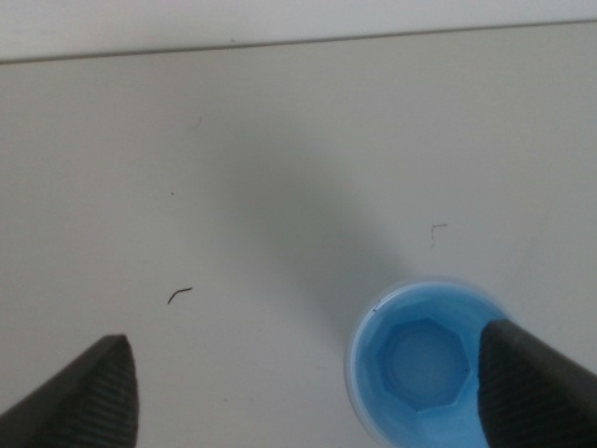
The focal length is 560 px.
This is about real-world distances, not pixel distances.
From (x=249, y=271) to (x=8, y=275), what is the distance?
144 mm

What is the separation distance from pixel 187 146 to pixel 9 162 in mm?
114

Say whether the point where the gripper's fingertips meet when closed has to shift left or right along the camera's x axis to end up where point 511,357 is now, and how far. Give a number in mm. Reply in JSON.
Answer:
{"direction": "right", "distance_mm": 35}

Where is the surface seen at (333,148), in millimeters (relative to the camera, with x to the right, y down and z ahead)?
(21, -44, 331)

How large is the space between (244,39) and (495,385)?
0.940 feet

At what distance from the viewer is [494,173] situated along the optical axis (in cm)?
31.7

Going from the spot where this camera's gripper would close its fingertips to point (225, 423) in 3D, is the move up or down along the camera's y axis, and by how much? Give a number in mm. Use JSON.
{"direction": "down", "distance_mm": 75}

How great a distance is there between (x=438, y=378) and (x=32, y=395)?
0.236 m

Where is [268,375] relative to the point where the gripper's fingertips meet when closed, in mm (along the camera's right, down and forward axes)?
(-19, 50, 183)

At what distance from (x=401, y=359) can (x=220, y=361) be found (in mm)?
97

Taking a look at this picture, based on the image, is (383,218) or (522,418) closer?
(522,418)

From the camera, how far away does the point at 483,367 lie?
11.7cm

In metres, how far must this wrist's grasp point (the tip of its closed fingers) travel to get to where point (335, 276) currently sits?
0.193

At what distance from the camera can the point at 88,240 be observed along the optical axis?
1.094 feet

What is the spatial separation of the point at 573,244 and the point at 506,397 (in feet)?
0.741

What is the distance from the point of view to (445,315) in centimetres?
29.9

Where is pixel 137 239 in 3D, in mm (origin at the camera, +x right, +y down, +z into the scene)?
(-95, 9, 330)

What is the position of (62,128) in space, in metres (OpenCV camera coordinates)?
(-0.148, -0.060, 0.354)

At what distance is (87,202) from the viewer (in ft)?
1.115

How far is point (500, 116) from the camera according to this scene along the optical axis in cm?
32.5

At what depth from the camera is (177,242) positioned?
1.073 ft

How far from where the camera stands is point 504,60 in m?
0.334

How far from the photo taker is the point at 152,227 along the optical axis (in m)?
0.331
